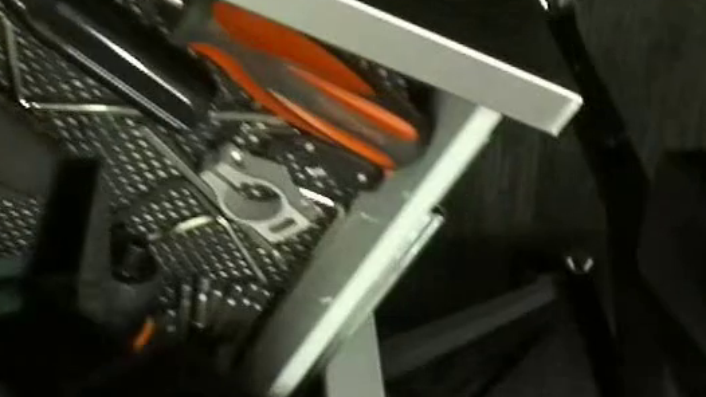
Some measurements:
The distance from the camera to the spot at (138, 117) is 40 cm.
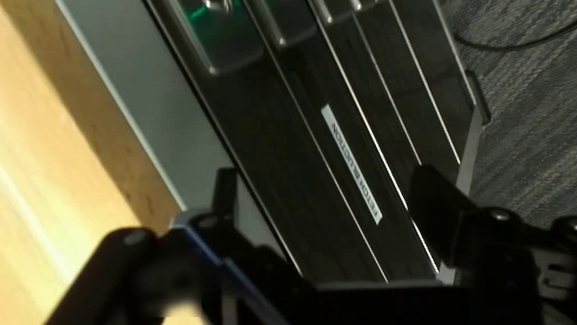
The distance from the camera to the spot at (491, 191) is 101 cm.
